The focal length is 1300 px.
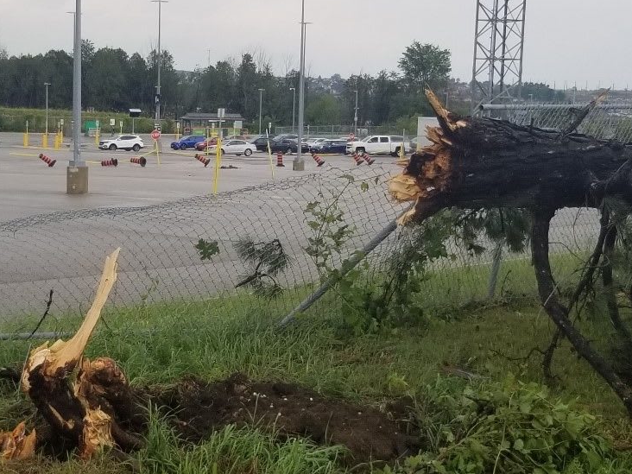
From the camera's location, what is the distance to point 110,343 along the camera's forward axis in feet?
22.5

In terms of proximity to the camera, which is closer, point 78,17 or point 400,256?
point 400,256

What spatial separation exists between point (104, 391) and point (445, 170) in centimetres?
286

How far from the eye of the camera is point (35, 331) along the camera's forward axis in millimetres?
6641

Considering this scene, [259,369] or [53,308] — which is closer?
[259,369]

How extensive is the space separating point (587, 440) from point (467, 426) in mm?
494

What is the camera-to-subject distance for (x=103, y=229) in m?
11.0

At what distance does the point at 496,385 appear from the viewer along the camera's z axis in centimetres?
578

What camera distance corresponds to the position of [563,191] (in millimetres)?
7316

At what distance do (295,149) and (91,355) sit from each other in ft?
183

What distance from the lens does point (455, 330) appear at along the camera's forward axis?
8348mm

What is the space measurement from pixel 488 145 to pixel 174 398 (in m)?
2.65

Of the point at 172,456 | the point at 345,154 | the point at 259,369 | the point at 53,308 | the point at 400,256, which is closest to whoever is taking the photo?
the point at 172,456

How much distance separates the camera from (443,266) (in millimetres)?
9825

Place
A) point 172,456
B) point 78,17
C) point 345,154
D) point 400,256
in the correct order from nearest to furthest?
1. point 172,456
2. point 400,256
3. point 78,17
4. point 345,154

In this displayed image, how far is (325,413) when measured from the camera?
5.46 m

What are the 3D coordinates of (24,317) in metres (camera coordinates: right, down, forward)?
(-1.90, 0.52, 8.36)

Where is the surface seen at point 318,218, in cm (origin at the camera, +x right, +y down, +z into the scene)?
(1, -12, 833)

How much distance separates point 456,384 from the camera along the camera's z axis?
6.17 metres

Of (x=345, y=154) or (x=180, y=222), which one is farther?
(x=345, y=154)

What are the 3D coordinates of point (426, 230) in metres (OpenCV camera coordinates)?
(0.63, -0.04, 7.56)

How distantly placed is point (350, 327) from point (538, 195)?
4.62 ft

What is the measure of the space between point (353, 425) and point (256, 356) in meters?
1.70
